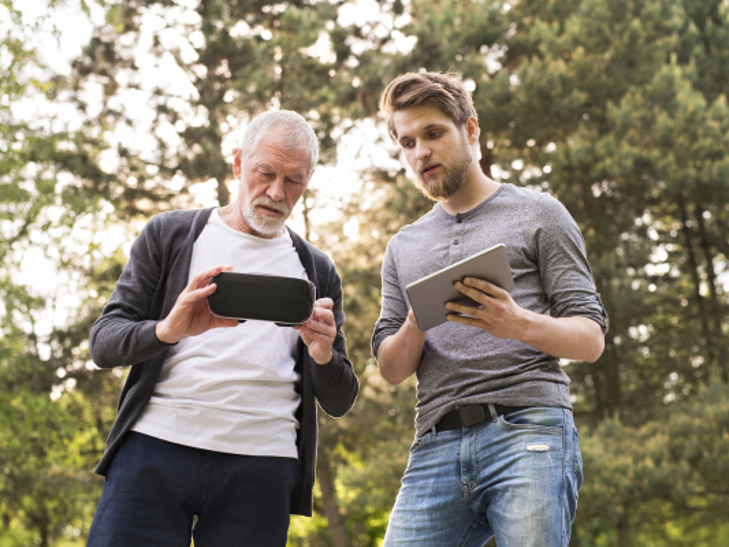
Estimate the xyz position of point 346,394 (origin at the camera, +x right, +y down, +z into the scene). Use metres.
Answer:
(-0.06, 0.39, 2.16)

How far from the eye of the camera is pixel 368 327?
402 inches

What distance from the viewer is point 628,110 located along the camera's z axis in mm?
8573

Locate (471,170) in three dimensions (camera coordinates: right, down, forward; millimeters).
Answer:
(358, -346, 2227)

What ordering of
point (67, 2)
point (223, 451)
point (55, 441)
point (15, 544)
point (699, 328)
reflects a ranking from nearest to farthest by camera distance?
1. point (223, 451)
2. point (67, 2)
3. point (55, 441)
4. point (699, 328)
5. point (15, 544)

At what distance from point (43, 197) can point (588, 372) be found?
9.28 metres

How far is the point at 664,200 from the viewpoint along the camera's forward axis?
11.3 metres

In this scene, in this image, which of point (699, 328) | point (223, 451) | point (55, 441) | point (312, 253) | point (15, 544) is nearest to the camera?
point (223, 451)

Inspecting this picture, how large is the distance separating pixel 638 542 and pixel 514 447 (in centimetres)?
1408

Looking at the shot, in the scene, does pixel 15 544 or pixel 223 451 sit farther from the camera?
pixel 15 544

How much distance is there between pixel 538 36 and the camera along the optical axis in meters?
9.07

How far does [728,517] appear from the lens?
38.2ft

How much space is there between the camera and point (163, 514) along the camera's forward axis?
6.14 ft

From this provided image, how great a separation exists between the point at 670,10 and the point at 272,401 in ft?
34.2

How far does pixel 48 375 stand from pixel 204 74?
5488mm

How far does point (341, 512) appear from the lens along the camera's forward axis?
11078 millimetres

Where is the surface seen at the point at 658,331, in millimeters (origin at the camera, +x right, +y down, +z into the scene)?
(5232, 1034, 11756)

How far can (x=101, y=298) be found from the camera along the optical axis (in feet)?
34.5

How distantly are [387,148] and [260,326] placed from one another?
9181 mm

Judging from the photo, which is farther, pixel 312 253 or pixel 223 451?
pixel 312 253

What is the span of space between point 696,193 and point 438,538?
9248 millimetres

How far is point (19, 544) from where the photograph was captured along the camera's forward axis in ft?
47.3

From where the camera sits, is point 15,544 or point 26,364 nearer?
point 26,364
